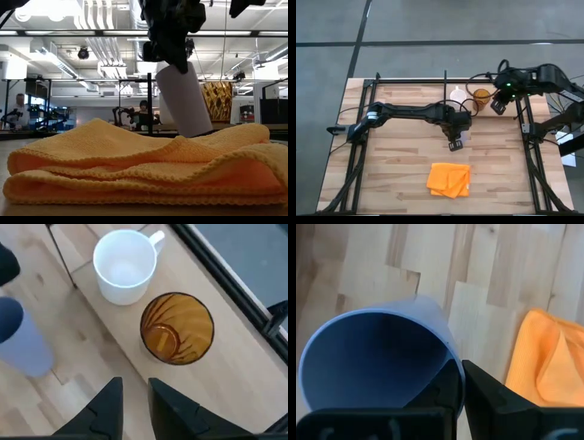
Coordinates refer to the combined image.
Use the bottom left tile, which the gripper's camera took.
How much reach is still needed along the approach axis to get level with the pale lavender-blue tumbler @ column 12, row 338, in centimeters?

16.2 centimeters

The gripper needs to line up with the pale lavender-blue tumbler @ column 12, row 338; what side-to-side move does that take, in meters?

left 0.139 meters

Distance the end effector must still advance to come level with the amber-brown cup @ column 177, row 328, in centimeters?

26.0 centimeters

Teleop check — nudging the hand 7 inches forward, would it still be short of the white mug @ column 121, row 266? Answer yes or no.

yes

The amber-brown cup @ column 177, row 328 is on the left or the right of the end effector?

right

